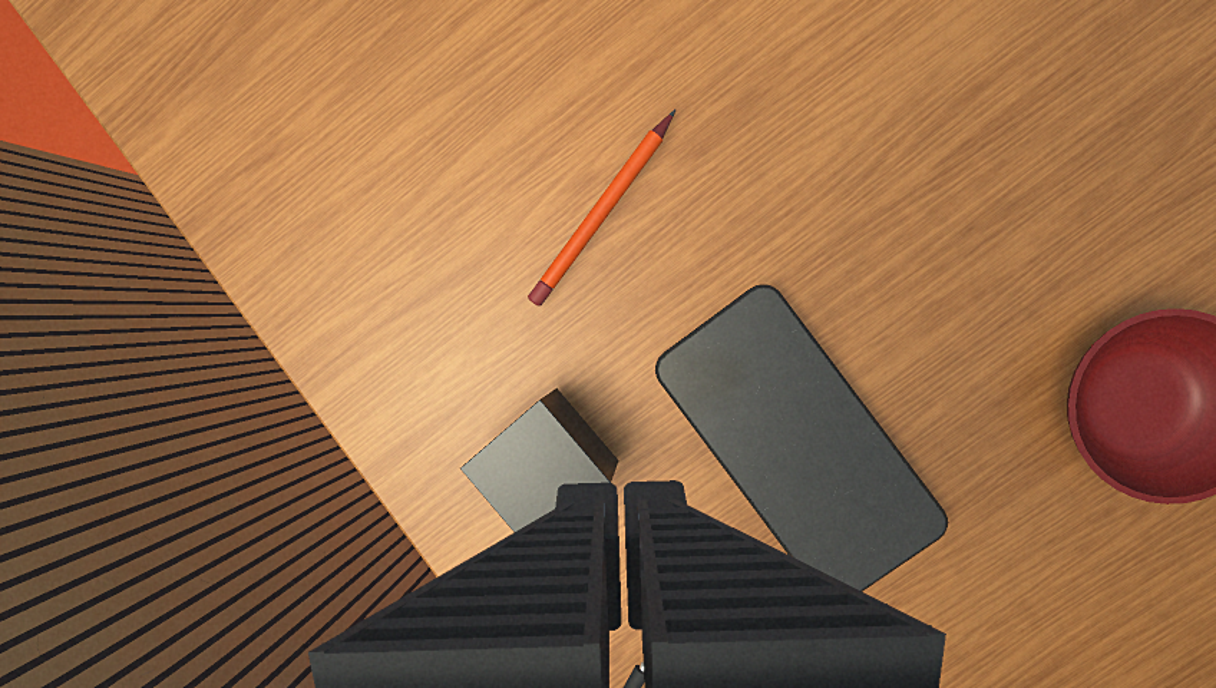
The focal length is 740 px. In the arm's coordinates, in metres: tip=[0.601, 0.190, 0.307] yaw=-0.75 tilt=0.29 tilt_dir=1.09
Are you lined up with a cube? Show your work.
Cube: at (539, 460)
Going straight down, the gripper lands at: (654, 386)
Error right in the picture ≈ -0.051 m
Error up in the picture ≈ -0.027 m
Picture right, in the arm's axes = (cos(yaw), sin(yaw)) = (cos(-0.75), sin(-0.75)) = (0.732, -0.682)
Picture up, in the arm's axes = (-sin(yaw), cos(yaw)) = (0.682, 0.732)
Move = error right × picture right + error up × picture up = -0.051 × (0.732, -0.682) + (-0.027) × (0.682, 0.732) = (-0.056, 0.015) m
New position = tip + move = (0.601, 0.190) + (-0.056, 0.015) = (0.545, 0.205) m
Length of the move = √((-0.056)² + 0.015²) = 0.058 m
Lined up (within 0.02 m)? 0.058 ≥ 0.02, so no
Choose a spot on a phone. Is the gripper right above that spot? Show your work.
Phone: at (800, 440)
Going straight down, the gripper lands at: (654, 386)
Error right in the picture ≈ 0.070 m
Error up in the picture ≈ -0.027 m
Picture right, in the arm's axes = (cos(yaw), sin(yaw)) = (cos(-0.75), sin(-0.75)) = (0.732, -0.682)
Picture up, in the arm's axes = (-sin(yaw), cos(yaw)) = (0.682, 0.732)
Move = error right × picture right + error up × picture up = 0.070 × (0.732, -0.682) + (-0.027) × (0.682, 0.732) = (0.033, -0.068) m
New position = tip + move = (0.601, 0.190) + (0.033, -0.068) = (0.634, 0.122) m
Length of the move = √(0.033² + (-0.068)²) = 0.076 m
Lined up (within 0.02 m)? 0.076 ≥ 0.02, so no
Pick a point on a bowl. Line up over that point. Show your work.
Bowl: at (1150, 406)
Going straight down, the gripper lands at: (654, 386)
Error right in the picture ≈ 0.233 m
Error up in the picture ≈ -0.015 m
Picture right, in the arm's axes = (cos(yaw), sin(yaw)) = (cos(-0.75), sin(-0.75)) = (0.732, -0.682)
Picture up, in the arm's axes = (-sin(yaw), cos(yaw)) = (0.682, 0.732)
Move = error right × picture right + error up × picture up = 0.233 × (0.732, -0.682) + (-0.015) × (0.682, 0.732) = (0.160, -0.170) m
New position = tip + move = (0.601, 0.190) + (0.160, -0.170) = (0.761, 0.020) m
Length of the move = √(0.160² + (-0.170)²) = 0.233 m
Lined up already (within 0.02 m)? 0.233 ≥ 0.02, so no
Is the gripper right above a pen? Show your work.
Pen: at (600, 212)
Going straight down, the gripper lands at: (654, 386)
Error right in the picture ≈ -0.024 m
Error up in the picture ≈ 0.087 m
Picture right, in the arm's axes = (cos(yaw), sin(yaw)) = (cos(-0.75), sin(-0.75)) = (0.732, -0.682)
Picture up, in the arm's axes = (-sin(yaw), cos(yaw)) = (0.682, 0.732)
Move = error right × picture right + error up × picture up = -0.024 × (0.732, -0.682) + 0.087 × (0.682, 0.732) = (0.042, 0.080) m
New position = tip + move = (0.601, 0.190) + (0.042, 0.080) = (0.643, 0.270) m
Length of the move = √(0.042² + 0.080²) = 0.090 m
Lined up (within 0.02 m)? 0.090 ≥ 0.02, so no
